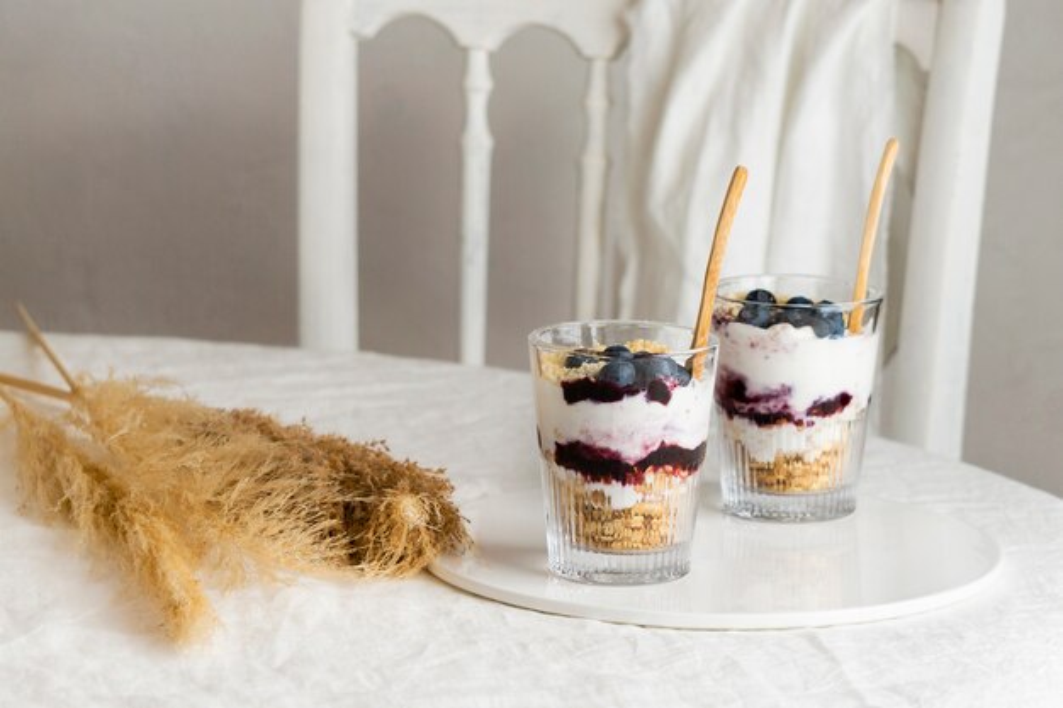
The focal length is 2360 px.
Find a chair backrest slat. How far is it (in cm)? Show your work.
Pixel: (474, 206)
Endpoints: (474, 362), (478, 50)
Apparent size = sqrt((478 - 474)^2 + (362 - 50)^2) = 312 px
True size ≈ 23.9 cm
Depth = focal length * true size / apparent size = 2360 * 23.9 / 312 = 180.8 cm
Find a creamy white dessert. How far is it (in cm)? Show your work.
Pixel: (622, 443)
Endpoints: (613, 348), (635, 549)
Apparent size = sqrt((635 - 613)^2 + (549 - 348)^2) = 202 px
True size ≈ 9.2 cm
Depth = focal length * true size / apparent size = 2360 * 9.2 / 202 = 107.5 cm
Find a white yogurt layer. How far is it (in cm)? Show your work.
Pixel: (625, 420)
Endpoints: (539, 420), (708, 420)
Apparent size = 708 - 539 = 169 px
True size ≈ 7.7 cm
Depth = focal length * true size / apparent size = 2360 * 7.7 / 169 = 107.5 cm
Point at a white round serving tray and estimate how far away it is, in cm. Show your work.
Pixel: (741, 566)
Endpoints: (435, 571), (995, 566)
Apparent size = sqrt((995 - 435)^2 + (571 - 566)^2) = 560 px
True size ≈ 25.9 cm
Depth = focal length * true size / apparent size = 2360 * 25.9 / 560 = 109.2 cm
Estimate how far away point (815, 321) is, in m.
1.166
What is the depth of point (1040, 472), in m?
2.139
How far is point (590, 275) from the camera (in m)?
1.865
